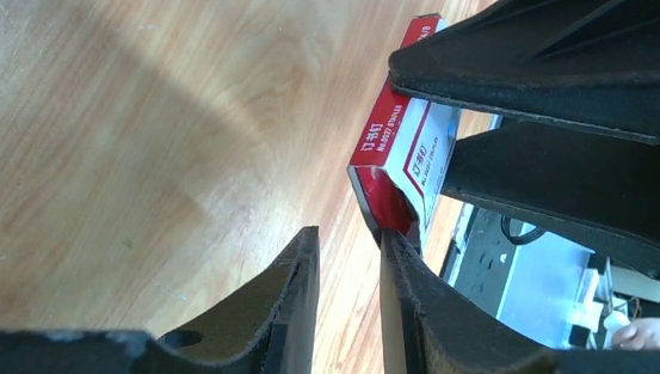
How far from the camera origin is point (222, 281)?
15.8 cm

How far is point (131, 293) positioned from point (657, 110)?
0.13 meters

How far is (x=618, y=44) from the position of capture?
0.394 ft

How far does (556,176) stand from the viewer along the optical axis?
15.7 cm

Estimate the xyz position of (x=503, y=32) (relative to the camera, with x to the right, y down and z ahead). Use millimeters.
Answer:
(47, -42, 137)

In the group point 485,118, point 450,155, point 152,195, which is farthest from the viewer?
point 485,118

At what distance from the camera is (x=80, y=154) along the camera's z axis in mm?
116

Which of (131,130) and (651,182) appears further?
(651,182)

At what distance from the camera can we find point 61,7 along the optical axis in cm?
10.7

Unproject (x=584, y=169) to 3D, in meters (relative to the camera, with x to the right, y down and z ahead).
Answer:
(0.079, -0.006, 0.156)

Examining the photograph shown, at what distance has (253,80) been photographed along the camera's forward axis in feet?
0.50

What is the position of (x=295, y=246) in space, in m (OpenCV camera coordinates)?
(-0.008, 0.014, 0.123)

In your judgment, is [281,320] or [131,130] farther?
[131,130]

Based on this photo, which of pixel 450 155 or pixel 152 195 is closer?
pixel 152 195

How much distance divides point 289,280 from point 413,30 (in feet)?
0.33

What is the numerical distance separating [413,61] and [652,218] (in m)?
0.08

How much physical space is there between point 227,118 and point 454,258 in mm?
201

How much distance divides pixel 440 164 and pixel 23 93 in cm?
10.6

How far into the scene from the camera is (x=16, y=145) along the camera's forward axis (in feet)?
0.34

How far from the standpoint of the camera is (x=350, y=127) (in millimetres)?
199

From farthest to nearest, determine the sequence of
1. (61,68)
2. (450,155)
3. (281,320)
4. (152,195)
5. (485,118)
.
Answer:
1. (485,118)
2. (450,155)
3. (152,195)
4. (61,68)
5. (281,320)

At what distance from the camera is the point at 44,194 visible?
111 millimetres

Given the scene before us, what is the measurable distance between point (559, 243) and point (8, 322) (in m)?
0.55
